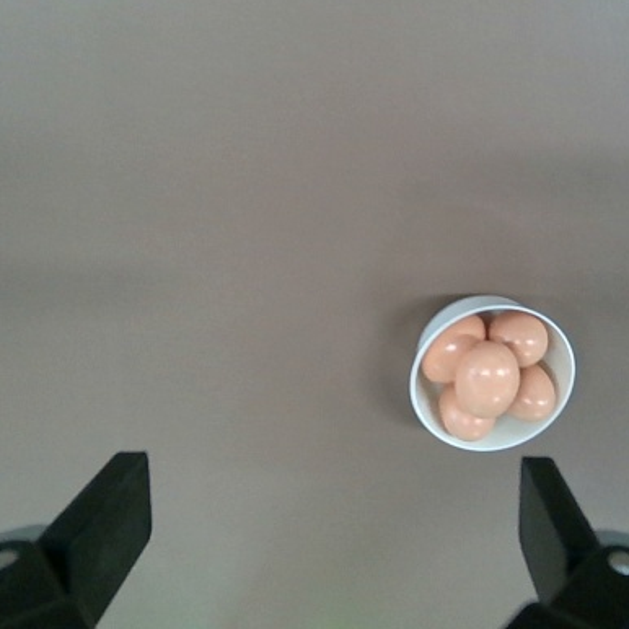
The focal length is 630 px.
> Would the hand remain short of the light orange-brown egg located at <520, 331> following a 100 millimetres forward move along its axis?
yep
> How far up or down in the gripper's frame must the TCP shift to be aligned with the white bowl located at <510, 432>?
120 millimetres down
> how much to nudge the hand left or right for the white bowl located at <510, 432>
110 millimetres to the right
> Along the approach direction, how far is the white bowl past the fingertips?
296 millimetres
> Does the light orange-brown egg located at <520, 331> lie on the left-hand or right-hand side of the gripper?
right
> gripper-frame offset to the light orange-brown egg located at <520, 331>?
111 millimetres to the right, 37 millimetres down, 276 millimetres forward
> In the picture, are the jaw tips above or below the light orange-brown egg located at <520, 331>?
below
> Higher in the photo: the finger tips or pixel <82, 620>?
the finger tips
